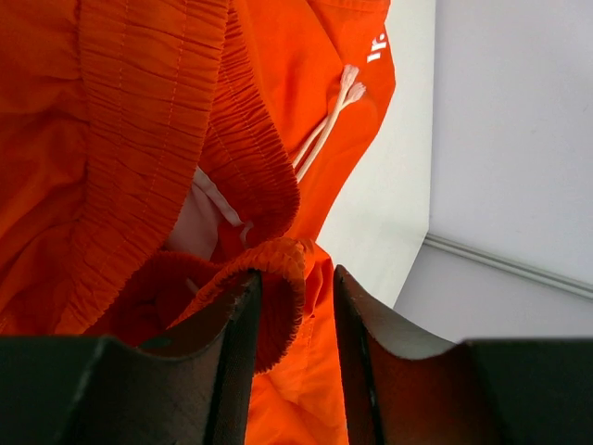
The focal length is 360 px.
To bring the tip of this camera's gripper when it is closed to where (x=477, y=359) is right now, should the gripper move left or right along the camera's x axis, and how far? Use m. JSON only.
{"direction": "right", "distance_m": 0.020}

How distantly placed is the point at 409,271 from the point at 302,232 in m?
0.679

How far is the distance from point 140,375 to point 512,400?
0.138ft

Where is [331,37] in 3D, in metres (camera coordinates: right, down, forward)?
(0.024, -0.139, 0.272)

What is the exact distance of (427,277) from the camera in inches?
40.23

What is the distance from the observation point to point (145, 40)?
0.406 ft

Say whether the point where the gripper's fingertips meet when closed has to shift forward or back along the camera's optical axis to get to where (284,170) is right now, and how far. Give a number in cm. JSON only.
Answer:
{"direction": "forward", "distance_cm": 7.1}

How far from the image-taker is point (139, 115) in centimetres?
13.9

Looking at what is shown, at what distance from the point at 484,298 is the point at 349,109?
813mm

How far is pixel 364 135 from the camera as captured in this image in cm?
39.5

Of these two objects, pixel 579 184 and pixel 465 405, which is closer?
pixel 465 405

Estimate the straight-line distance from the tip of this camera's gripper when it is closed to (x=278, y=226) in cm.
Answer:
8.0

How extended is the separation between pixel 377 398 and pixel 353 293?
0.139ft

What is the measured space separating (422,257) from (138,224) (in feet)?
3.290

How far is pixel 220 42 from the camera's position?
131 mm

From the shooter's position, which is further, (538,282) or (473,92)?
(538,282)

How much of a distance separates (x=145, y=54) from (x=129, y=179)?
0.171ft

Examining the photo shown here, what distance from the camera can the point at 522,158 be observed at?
0.647m

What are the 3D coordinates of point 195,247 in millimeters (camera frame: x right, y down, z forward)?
(-68, 16, 239)

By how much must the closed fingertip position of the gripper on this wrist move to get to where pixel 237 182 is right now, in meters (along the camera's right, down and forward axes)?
(-0.037, -0.043, 0.080)

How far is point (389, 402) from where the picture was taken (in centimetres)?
6.4

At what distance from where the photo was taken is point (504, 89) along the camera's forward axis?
1.808 ft

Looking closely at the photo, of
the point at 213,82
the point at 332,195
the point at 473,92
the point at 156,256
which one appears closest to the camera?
the point at 213,82

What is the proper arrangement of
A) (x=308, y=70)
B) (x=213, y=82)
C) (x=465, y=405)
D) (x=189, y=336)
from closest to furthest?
(x=465, y=405) < (x=189, y=336) < (x=213, y=82) < (x=308, y=70)

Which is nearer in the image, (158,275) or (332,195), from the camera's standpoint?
(158,275)

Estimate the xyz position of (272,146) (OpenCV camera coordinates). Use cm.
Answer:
(-1.6, -4.5, 21.7)

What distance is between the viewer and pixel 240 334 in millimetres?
100
